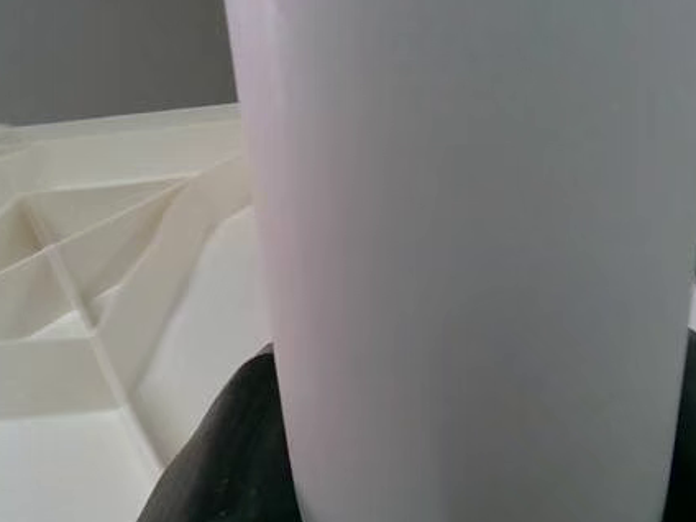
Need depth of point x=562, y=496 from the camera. Roughly 0.052 metres.
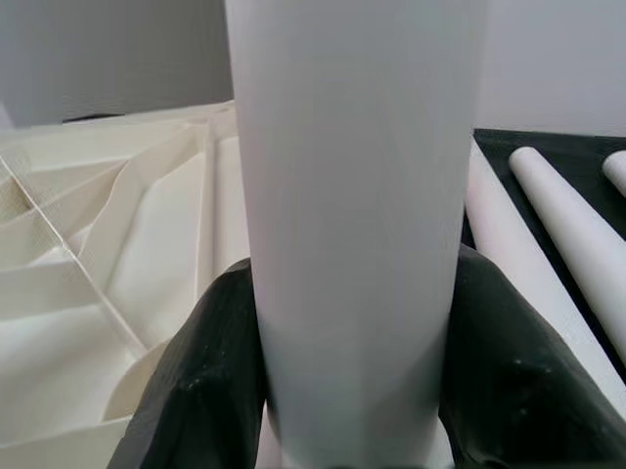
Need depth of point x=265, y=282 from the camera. Roughly 0.063 metres.
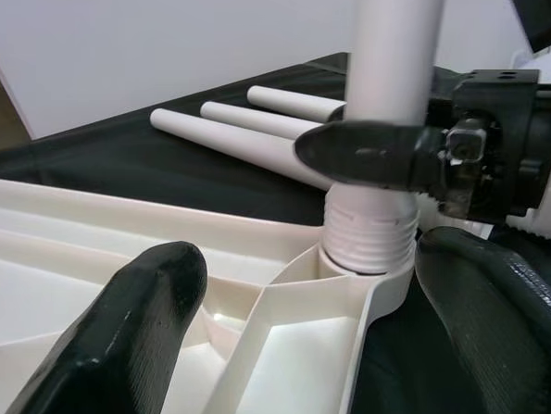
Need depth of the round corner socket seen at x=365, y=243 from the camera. Roughly 0.197 metres.
